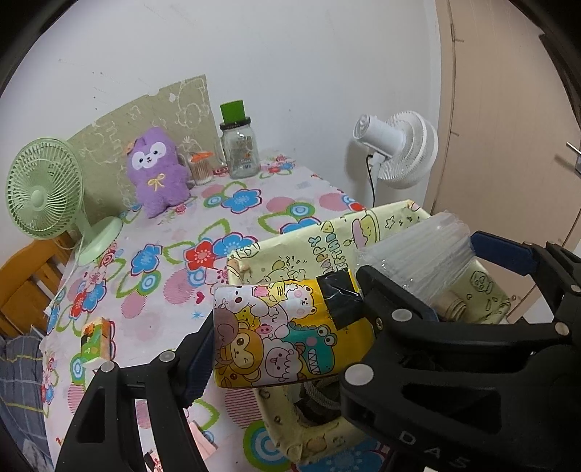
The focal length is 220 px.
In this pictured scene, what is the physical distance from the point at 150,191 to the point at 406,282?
50.6cm

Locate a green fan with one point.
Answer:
(47, 192)

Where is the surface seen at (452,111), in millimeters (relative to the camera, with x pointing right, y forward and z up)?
(757, 693, 675)

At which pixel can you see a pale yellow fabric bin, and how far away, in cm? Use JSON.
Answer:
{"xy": [327, 240], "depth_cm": 19.8}

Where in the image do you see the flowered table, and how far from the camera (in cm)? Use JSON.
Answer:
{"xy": [232, 203], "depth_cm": 42.2}

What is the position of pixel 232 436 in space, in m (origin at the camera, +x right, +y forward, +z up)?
(-0.056, 0.150, -0.170)

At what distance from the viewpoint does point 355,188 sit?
0.89 m

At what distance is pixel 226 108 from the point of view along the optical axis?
39.0 centimetres

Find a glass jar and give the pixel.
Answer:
[238, 149]

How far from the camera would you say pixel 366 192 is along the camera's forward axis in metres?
0.94

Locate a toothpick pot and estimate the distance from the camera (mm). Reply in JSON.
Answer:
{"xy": [202, 167], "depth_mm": 490}

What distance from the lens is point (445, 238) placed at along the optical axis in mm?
113

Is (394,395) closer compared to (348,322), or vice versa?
(394,395)

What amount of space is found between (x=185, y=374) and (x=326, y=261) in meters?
0.17

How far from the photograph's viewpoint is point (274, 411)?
3.74 inches

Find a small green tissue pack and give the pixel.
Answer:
(95, 340)

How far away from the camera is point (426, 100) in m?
0.73

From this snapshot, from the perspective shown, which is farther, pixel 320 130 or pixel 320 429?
pixel 320 130

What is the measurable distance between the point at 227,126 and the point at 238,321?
1.491 ft

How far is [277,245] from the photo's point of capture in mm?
184

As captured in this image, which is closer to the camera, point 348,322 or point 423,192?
point 348,322

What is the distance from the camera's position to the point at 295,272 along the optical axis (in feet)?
0.68

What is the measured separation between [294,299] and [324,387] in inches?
3.25
